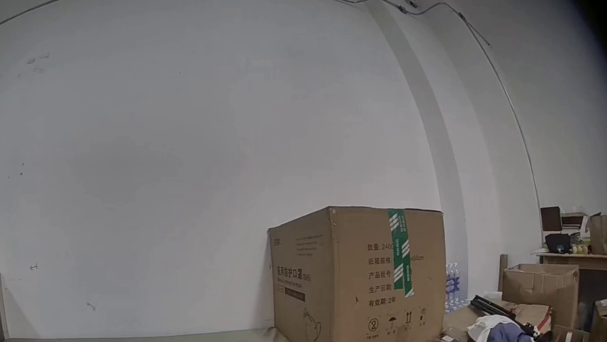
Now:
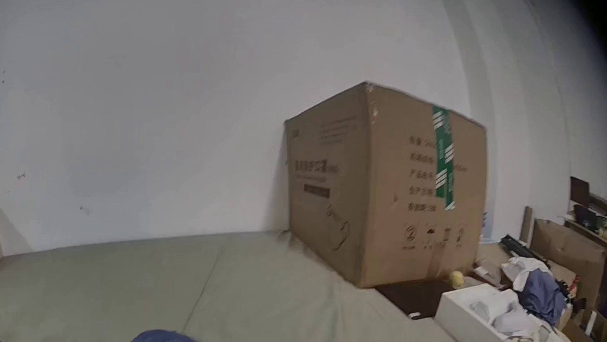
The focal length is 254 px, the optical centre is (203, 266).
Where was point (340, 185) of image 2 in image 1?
[312, 291]
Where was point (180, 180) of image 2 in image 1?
[177, 285]
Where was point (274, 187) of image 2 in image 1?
[260, 288]
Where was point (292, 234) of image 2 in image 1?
[276, 331]
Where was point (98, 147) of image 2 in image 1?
[105, 251]
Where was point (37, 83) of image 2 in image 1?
[52, 182]
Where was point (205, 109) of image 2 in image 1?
[198, 222]
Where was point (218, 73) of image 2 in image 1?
[210, 189]
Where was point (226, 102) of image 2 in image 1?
[217, 215]
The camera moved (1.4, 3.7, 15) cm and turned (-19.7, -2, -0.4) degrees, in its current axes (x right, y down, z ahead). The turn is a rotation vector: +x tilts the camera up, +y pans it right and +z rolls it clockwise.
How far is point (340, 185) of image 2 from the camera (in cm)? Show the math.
In image 1: (312, 291)
Lens distortion: too large to triangulate
Depth: about 60.0 cm
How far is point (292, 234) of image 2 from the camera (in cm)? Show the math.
In image 1: (276, 331)
Lens distortion: small
Without the rotation = (276, 331) rotated by (19.7, 2, 0.4) degrees = (283, 243)
Parallax in x = 283 - 292 = -9 px, too small to triangulate
Depth: about 103.0 cm
